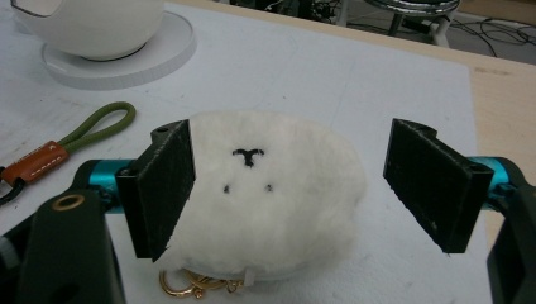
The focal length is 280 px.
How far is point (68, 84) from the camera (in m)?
0.278
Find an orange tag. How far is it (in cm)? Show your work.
Location: (47, 156)
Edge pixels: (28, 155), (41, 177)
Size in pixels = sqrt((41 - 28)^2 + (177 - 155)^2) = 26 px
Real size: about 1.9 cm
Depth = focal length * real size / size in pixels = 280 * 1.9 / 26 = 20.5 cm
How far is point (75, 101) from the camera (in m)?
0.263
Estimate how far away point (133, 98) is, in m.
0.268
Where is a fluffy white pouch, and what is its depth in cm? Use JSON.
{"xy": [264, 223], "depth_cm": 16.8}
